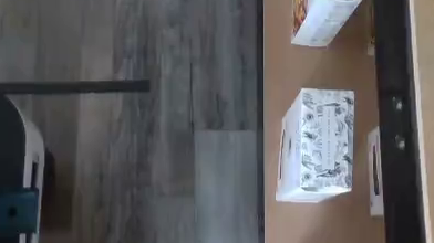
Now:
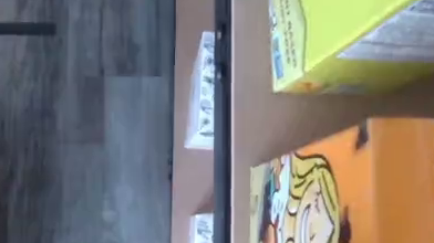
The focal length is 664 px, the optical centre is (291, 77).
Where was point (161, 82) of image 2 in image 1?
[247, 136]
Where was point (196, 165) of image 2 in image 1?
[290, 218]
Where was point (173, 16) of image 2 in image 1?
[258, 71]
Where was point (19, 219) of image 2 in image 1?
out of view
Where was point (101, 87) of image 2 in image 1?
[192, 141]
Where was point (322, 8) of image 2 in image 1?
out of view
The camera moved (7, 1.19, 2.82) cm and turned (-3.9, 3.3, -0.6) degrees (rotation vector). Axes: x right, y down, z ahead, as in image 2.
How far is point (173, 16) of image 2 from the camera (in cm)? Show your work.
Same point in image 1: (258, 71)
Lens distortion: small
With the camera's turn undone = (258, 71) rotated by (3.9, -3.3, 0.6) degrees = (220, 25)
Disparity in x = 220 - 173 = 47 px
Pixels from centre = 220 - 291 = -71 px
Depth = (focal length · move right - pixels from centre · move ahead) / disparity = (664 · 7 - (-71) · 2.82) / 47 = (4648 - (-200.22)) / 47 = 4848.22 / 47 = 103.2 cm
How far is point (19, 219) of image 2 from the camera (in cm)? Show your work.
Same point in image 1: out of view, so can't triangulate
Depth by eye ≈ 93.0 cm
